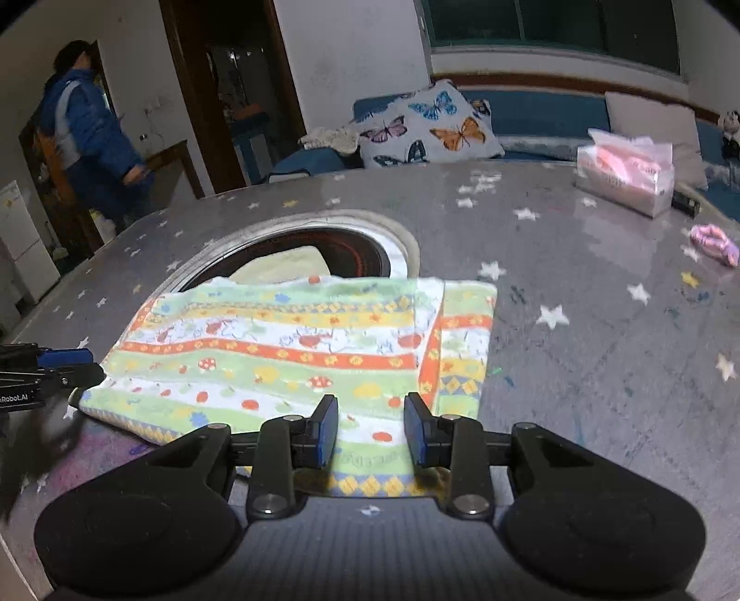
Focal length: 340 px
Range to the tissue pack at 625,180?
about 0.294 metres
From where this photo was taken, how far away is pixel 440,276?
about 0.268 metres
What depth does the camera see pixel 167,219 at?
about 0.614 metres
